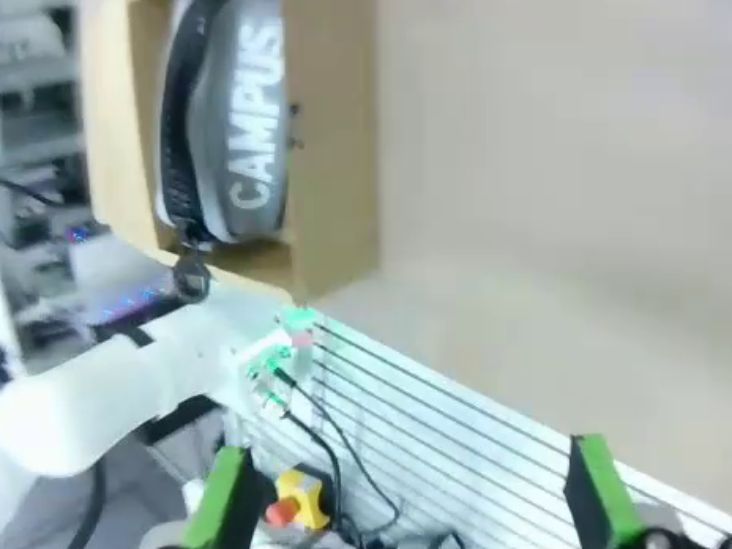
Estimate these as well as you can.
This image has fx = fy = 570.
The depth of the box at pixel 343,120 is 14 in.
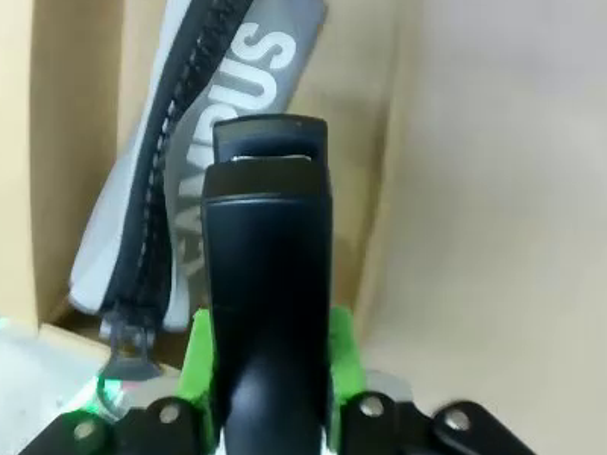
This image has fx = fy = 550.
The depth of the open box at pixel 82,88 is 12 in.
